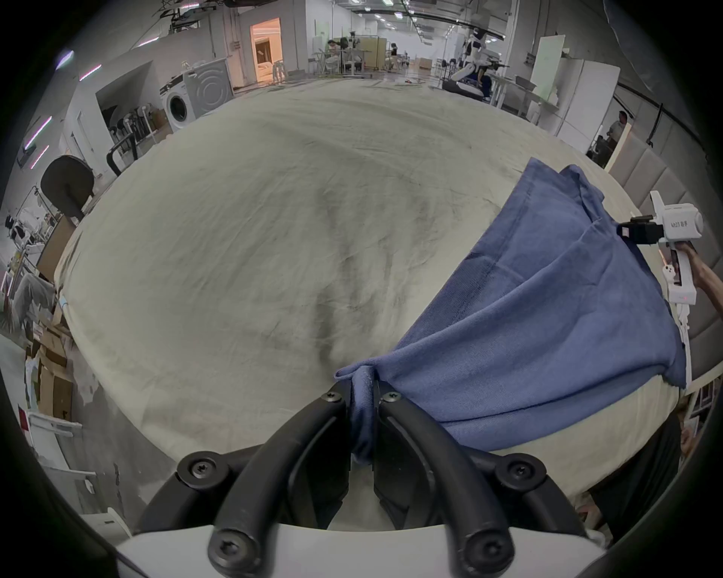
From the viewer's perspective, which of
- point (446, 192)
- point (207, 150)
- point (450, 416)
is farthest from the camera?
point (207, 150)

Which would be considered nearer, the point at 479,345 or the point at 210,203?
the point at 479,345

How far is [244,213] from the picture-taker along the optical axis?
0.156m

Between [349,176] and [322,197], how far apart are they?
0.125 ft

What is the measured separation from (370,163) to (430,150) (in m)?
0.093

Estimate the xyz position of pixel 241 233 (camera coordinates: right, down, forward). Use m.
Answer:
(-0.093, -0.044, 0.146)

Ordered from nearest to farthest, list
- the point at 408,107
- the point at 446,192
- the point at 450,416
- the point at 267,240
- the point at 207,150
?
the point at 450,416 → the point at 267,240 → the point at 446,192 → the point at 207,150 → the point at 408,107

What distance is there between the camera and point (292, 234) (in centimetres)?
14.9

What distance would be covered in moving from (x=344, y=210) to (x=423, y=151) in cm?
14.6

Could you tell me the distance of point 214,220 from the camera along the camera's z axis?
15.3cm

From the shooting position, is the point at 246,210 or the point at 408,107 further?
the point at 408,107

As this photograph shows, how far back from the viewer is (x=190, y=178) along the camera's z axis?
0.198 metres

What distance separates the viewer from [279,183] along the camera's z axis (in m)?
0.177

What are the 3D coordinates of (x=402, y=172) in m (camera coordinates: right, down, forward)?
(0.040, -0.115, 0.188)

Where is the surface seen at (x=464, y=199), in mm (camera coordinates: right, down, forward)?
(98, -86, 177)

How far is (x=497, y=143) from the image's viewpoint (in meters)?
0.276

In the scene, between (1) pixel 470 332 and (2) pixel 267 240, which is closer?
(1) pixel 470 332

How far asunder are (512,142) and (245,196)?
49.4 centimetres

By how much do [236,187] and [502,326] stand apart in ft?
0.861

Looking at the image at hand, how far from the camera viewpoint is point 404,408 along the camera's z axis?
8.1cm

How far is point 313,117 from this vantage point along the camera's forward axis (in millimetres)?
284

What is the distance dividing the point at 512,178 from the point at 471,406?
26.4cm

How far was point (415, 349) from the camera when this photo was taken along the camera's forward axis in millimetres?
117
